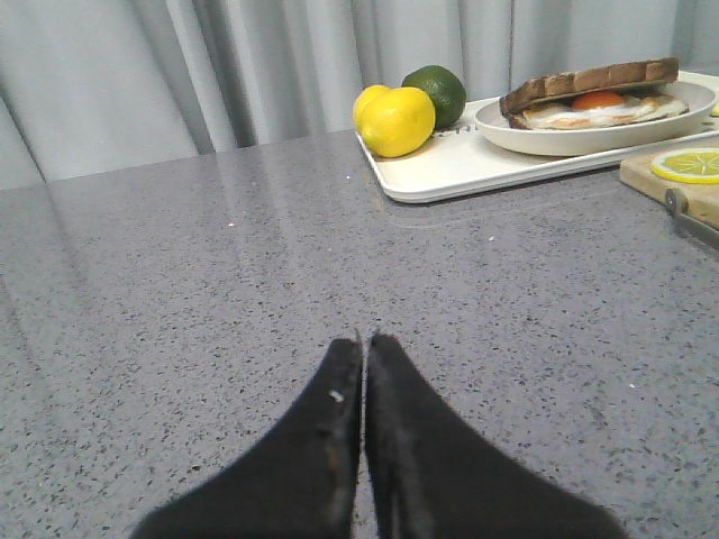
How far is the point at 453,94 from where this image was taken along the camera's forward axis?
0.584 meters

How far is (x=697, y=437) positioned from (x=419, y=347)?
0.110 metres

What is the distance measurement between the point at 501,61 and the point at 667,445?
2.002ft

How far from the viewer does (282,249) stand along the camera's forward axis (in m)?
0.387

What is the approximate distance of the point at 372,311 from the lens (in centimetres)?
29.1

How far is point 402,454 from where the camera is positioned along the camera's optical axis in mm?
74

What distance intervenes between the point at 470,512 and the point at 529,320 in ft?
0.688

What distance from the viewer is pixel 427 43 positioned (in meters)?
0.688

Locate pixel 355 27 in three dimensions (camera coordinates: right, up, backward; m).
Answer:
(-0.006, 0.275, -0.701)

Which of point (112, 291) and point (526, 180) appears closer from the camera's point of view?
point (112, 291)

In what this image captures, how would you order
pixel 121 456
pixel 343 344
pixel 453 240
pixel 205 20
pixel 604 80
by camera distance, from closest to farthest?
pixel 343 344, pixel 121 456, pixel 453 240, pixel 604 80, pixel 205 20

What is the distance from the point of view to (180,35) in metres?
0.635

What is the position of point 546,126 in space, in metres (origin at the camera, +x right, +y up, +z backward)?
(0.162, 0.103, -0.482)

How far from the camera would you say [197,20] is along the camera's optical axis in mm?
638

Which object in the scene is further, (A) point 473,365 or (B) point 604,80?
(B) point 604,80

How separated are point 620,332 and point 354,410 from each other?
184 millimetres

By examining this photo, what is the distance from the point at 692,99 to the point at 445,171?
0.761 ft

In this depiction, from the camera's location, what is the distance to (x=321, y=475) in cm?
6.9

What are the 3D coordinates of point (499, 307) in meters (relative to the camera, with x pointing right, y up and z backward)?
(0.069, -0.031, -0.272)

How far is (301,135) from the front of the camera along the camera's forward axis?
75.2cm

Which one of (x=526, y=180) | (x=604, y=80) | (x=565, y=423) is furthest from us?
(x=604, y=80)

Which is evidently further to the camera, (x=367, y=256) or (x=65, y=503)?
(x=367, y=256)

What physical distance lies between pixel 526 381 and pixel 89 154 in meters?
0.637
